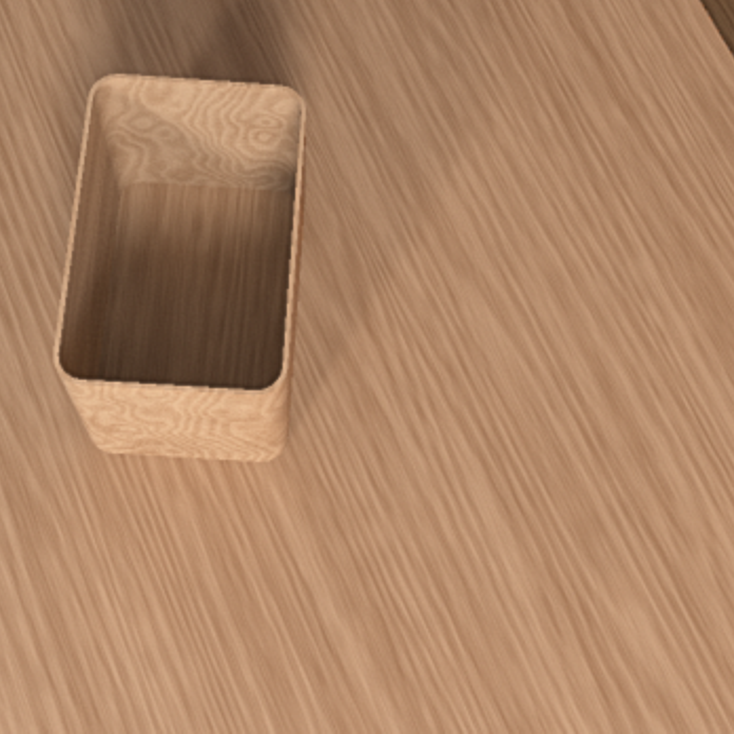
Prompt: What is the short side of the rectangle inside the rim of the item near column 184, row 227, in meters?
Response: 0.09

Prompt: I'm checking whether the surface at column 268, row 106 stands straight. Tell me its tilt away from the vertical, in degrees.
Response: 0

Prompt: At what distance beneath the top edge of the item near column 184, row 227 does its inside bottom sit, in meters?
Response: 0.10

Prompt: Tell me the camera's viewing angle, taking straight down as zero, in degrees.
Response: 20

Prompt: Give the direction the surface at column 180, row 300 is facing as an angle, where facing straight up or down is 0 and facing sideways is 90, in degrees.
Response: 0

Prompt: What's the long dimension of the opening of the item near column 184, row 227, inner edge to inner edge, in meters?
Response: 0.14

